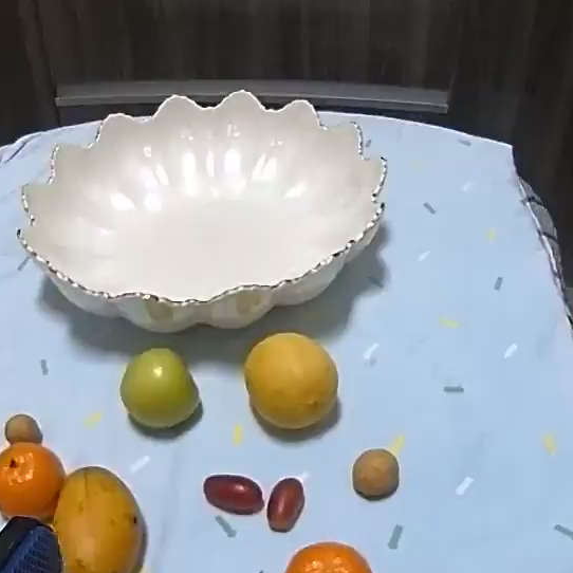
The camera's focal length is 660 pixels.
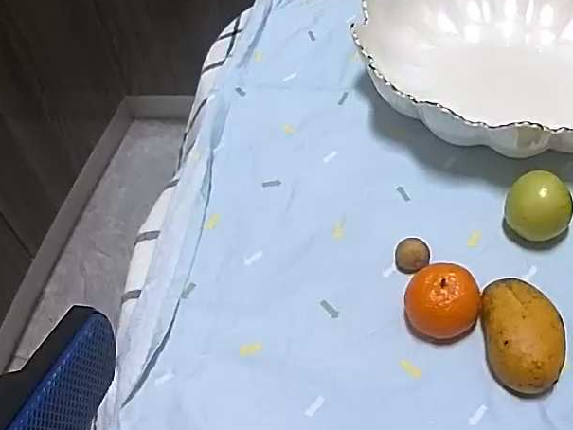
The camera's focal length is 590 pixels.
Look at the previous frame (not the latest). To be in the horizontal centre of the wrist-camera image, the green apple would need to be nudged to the right.
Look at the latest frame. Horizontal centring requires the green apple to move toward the left.
